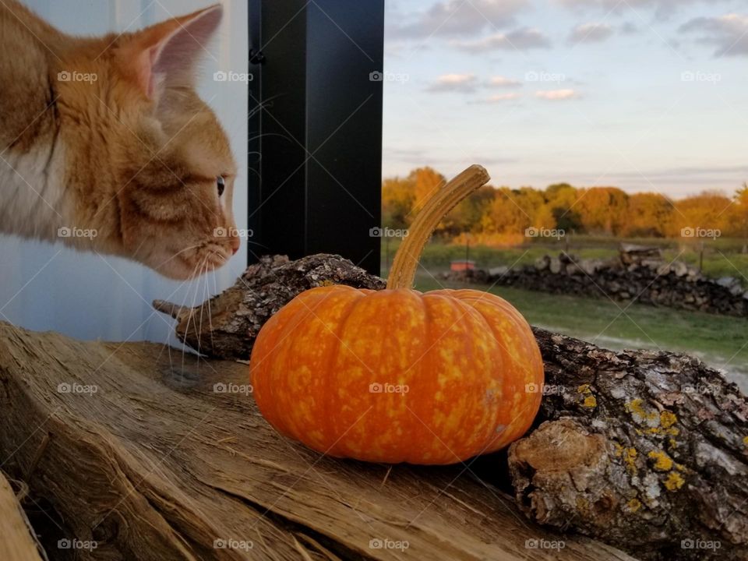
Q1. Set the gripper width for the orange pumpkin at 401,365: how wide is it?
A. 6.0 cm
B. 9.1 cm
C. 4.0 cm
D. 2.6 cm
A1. B. 9.1 cm

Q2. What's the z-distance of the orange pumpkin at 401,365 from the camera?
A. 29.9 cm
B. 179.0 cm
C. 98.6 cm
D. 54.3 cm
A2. A. 29.9 cm

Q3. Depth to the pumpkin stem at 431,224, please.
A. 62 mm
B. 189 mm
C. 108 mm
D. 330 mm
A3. D. 330 mm

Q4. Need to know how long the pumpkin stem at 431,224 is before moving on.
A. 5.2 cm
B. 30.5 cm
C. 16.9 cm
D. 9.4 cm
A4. A. 5.2 cm

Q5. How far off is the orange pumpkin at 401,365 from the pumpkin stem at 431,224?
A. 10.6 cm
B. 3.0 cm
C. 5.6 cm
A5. C. 5.6 cm

